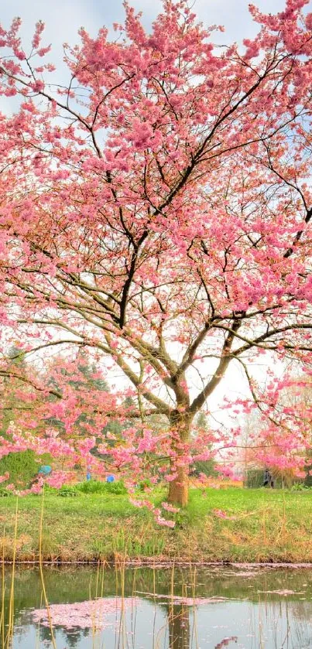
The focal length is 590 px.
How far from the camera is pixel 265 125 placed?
687cm

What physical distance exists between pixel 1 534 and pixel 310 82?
8781mm

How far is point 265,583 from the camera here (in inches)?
299

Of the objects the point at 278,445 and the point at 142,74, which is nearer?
the point at 142,74

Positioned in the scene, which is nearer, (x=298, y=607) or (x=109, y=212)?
(x=298, y=607)

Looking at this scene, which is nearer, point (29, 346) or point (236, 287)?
point (236, 287)

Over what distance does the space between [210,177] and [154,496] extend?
7.83 metres

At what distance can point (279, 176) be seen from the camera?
9.31m

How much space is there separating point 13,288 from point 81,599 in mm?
4478

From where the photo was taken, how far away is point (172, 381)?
9.88 metres

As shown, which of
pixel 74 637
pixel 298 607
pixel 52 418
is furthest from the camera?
pixel 52 418

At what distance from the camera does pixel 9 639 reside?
5059mm

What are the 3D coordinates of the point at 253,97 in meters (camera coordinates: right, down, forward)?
(1.02, -2.38, 6.18)

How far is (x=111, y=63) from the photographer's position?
5234 mm

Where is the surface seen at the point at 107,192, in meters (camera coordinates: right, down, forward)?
(-0.50, -1.37, 6.11)

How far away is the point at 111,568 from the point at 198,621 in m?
3.26

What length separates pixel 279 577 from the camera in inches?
316

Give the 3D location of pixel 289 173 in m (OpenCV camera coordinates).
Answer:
(2.10, -2.38, 9.33)

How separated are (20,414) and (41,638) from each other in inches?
194

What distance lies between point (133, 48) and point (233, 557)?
7.47m

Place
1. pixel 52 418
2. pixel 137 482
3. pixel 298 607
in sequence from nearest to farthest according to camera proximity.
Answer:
1. pixel 298 607
2. pixel 137 482
3. pixel 52 418

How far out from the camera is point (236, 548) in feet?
31.0

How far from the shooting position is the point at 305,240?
28.2 ft
